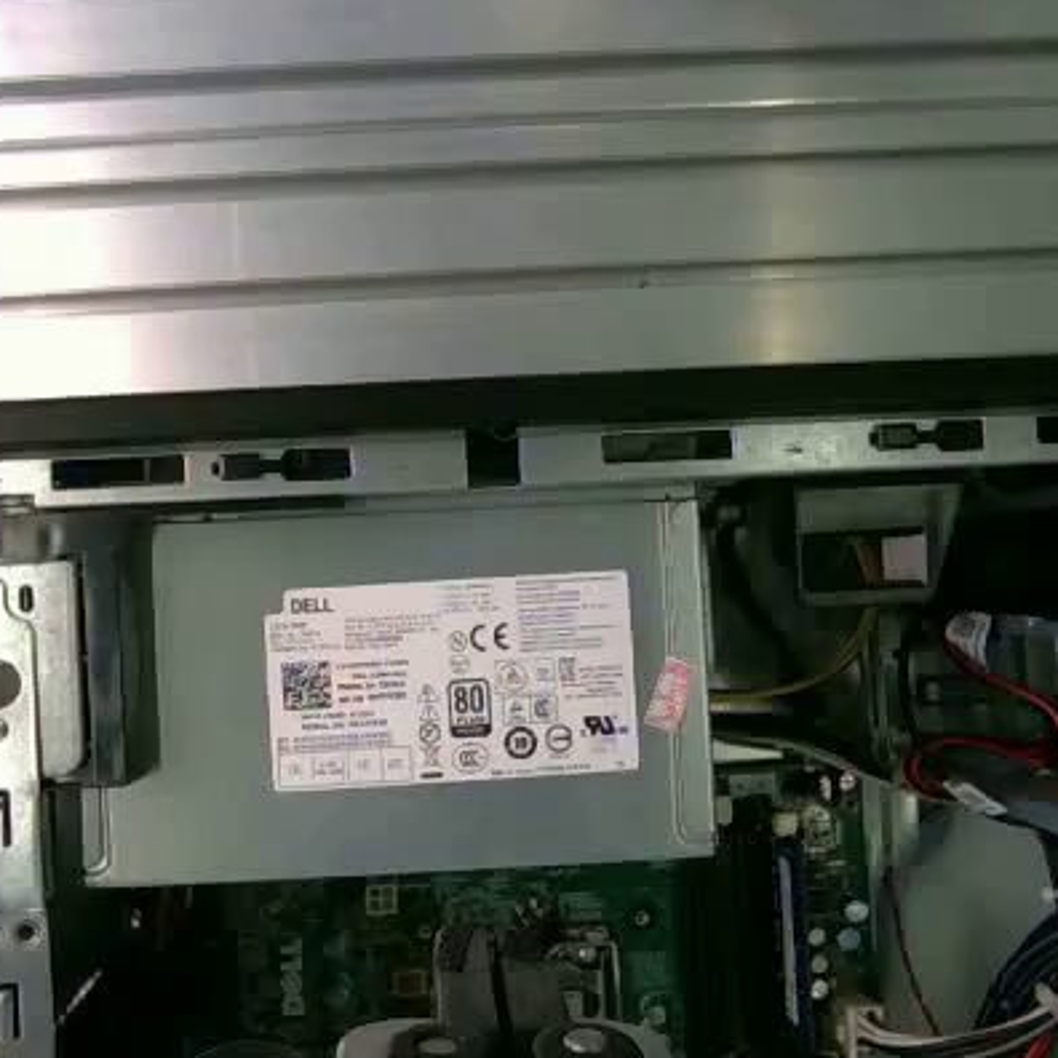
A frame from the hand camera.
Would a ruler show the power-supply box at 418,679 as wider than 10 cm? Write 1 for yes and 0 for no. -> 0
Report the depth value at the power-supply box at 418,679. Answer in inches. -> about 8.8 in
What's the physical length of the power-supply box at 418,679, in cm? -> about 11.5 cm
